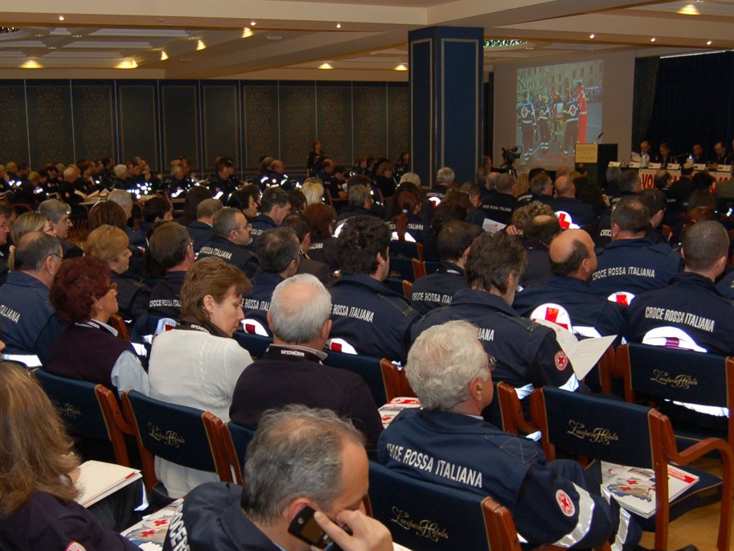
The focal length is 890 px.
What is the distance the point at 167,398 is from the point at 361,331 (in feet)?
3.73

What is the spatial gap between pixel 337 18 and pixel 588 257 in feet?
24.0

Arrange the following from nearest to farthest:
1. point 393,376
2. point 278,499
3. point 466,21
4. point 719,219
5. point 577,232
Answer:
point 278,499 < point 393,376 < point 577,232 < point 719,219 < point 466,21

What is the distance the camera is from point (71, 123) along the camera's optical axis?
2089 centimetres

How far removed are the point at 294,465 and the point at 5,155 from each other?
2073 centimetres

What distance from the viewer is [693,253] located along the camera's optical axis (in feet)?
13.1

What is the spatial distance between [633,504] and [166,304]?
2.47m

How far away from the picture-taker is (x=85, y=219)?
15.0 metres

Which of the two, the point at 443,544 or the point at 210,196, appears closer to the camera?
the point at 443,544

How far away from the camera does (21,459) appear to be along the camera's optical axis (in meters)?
1.95

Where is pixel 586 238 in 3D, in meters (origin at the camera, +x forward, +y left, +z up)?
(4.27, -1.04, 0.17)

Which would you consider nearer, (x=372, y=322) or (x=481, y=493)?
(x=481, y=493)

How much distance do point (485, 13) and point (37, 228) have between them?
21.4 feet

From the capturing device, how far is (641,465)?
293cm

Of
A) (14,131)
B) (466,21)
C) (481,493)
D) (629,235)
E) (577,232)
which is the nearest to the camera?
(481,493)

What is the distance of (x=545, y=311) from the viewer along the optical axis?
420 centimetres

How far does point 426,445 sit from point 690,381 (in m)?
1.53

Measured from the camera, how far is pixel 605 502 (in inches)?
93.9

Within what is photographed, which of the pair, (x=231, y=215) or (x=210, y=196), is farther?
(x=210, y=196)

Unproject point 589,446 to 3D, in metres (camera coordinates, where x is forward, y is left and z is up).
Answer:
(3.04, -0.76, -0.59)

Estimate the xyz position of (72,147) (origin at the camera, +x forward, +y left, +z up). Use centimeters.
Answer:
(2091, 694, 300)

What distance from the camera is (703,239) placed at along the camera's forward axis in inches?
156

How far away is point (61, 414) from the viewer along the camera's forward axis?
3410 mm
